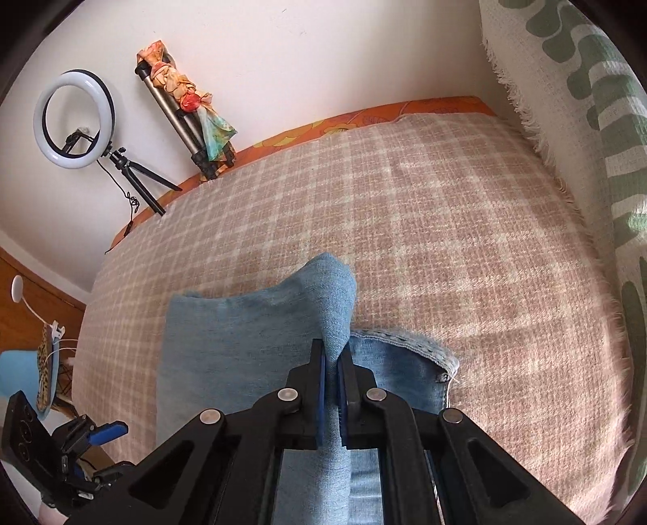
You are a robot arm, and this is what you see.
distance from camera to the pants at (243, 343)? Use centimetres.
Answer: 17.5 centimeters.
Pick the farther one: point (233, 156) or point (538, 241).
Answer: Point (233, 156).
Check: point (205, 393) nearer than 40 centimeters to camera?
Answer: Yes.
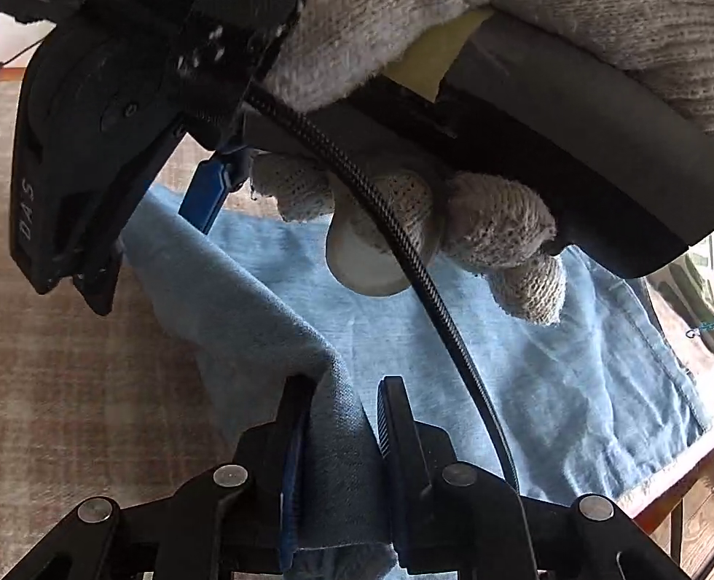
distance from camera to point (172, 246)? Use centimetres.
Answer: 16.3 centimeters.
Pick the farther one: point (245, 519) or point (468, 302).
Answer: Point (468, 302).
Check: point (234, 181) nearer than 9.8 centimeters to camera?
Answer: No.
